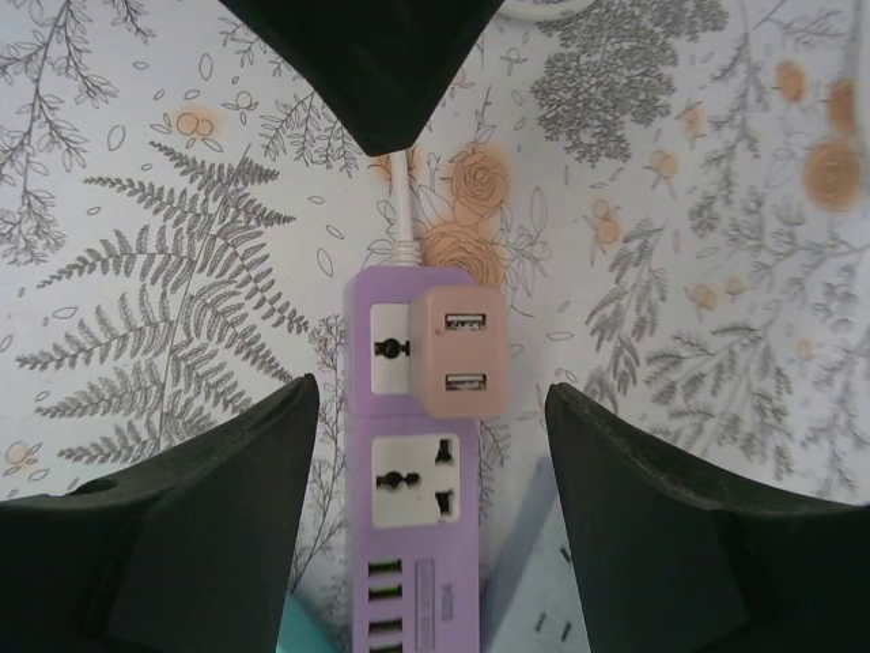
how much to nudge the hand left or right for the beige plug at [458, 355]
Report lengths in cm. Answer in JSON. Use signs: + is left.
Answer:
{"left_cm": -0.8}
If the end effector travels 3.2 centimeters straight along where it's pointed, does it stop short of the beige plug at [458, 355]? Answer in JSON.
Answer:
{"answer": false}
